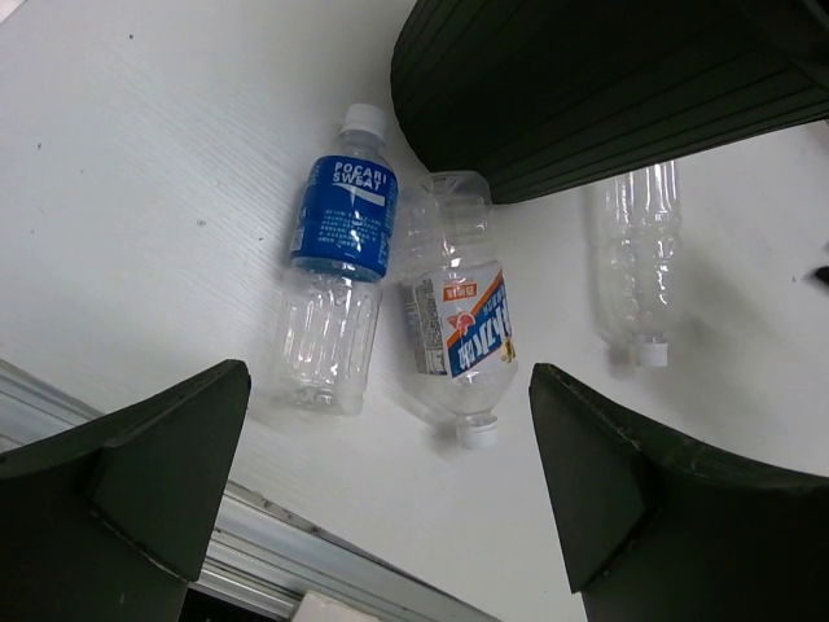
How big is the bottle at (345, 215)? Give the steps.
Physical size ≈ 20.6 cm
Opposite edges: (311, 408), (366, 106)
Size in pixels = √((366 - 311)² + (408 - 106)²) = 307 px
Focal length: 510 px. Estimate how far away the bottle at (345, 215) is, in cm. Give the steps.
Distance = focal length × physical size / size in pixels = 510 × 20.6 / 307 = 34.2 cm
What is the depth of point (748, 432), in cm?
54.5
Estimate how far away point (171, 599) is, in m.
0.10
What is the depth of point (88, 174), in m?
0.31
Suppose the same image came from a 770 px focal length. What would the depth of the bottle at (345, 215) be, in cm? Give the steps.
Distance = focal length × physical size / size in pixels = 770 × 20.6 / 307 = 51.7 cm
